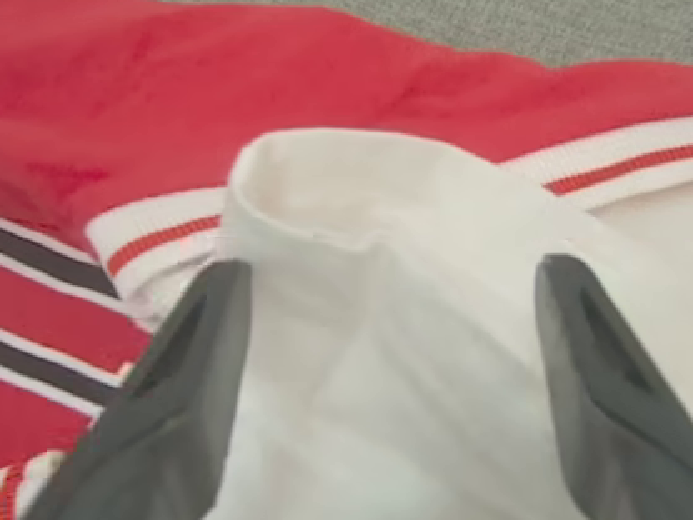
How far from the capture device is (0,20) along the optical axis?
20.1cm

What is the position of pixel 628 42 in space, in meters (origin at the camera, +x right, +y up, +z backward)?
(0.068, 0.053, -0.192)

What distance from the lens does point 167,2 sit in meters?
0.20

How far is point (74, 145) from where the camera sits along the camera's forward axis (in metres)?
0.17

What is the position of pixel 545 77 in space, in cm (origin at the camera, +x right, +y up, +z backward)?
(4.4, 4.0, -17.7)

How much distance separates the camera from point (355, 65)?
0.596 ft

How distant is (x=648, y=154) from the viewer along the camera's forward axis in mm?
156

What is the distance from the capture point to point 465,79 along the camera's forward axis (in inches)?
7.07

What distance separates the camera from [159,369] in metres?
0.09

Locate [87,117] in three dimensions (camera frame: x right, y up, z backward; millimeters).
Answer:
(-56, 31, -186)

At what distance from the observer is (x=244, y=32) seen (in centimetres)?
19.0

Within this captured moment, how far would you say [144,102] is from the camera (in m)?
0.18
